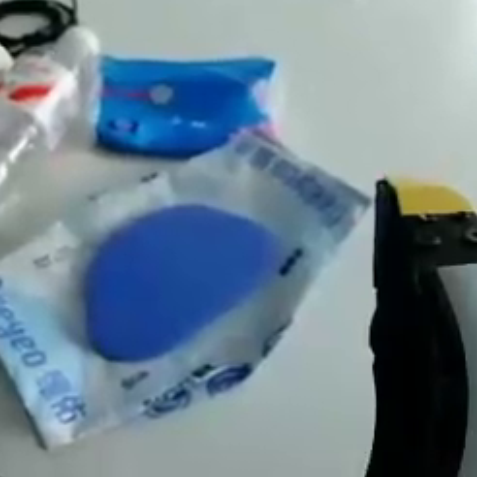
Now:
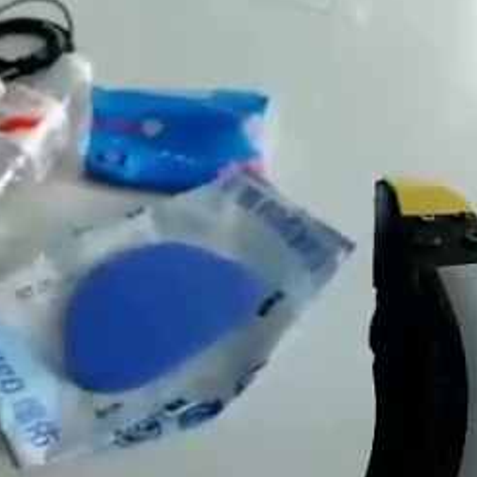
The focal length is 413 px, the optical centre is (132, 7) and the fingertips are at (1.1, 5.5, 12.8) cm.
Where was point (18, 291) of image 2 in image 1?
[35, 261]
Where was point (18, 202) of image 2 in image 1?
[32, 170]
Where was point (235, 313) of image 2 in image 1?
[256, 273]
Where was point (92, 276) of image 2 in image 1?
[110, 241]
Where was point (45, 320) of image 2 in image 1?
[65, 289]
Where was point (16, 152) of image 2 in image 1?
[28, 120]
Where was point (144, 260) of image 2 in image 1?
[162, 224]
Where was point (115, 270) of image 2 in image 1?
[133, 235]
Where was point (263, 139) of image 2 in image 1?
[271, 104]
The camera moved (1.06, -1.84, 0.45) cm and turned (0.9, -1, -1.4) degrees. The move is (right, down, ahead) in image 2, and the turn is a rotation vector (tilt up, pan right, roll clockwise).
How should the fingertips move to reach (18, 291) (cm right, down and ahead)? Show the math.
Match in image 1: (35, 261)
Lens distortion: too large to triangulate
Depth by eye ~ 18.0 cm
Right of the camera ~ -6.2 cm
Down from the camera ~ 15.6 cm
From the fingertips = (right, down, depth) - fingertips = (-6.2, 15.6, 18.0) - (1.1, 5.5, 12.8) = (-7.3, 10.1, 5.2) cm
Between the fingers? no
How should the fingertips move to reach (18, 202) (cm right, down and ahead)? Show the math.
Match in image 1: (32, 170)
Lens distortion: too large to triangulate
Depth by eye ~ 25.3 cm
Right of the camera ~ -7.8 cm
Down from the camera ~ 13.4 cm
From the fingertips = (right, down, depth) - fingertips = (-7.8, 13.4, 25.3) - (1.1, 5.5, 12.8) = (-8.9, 7.9, 12.5) cm
Between the fingers? no
